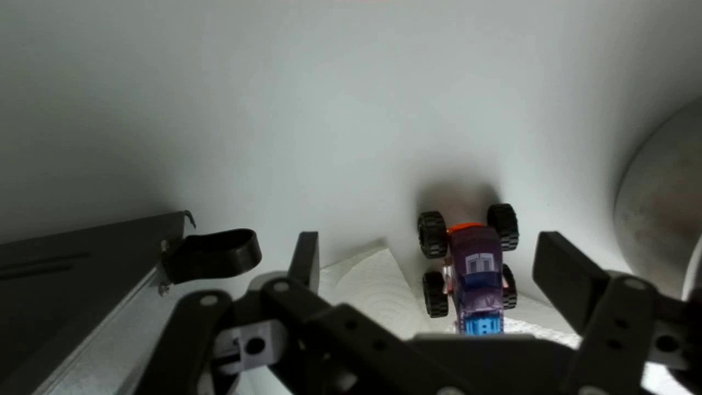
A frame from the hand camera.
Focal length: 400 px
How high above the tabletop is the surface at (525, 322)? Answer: about 1.0 inches
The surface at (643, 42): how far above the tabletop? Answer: about 0.0 inches
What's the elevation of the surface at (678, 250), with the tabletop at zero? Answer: about 2.7 inches
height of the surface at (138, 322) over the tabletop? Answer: about 3.6 inches
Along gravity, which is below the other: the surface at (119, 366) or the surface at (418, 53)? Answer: the surface at (418, 53)
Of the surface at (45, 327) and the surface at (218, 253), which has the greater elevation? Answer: the surface at (45, 327)
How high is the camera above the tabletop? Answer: about 8.7 inches
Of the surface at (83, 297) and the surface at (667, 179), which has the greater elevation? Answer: the surface at (83, 297)
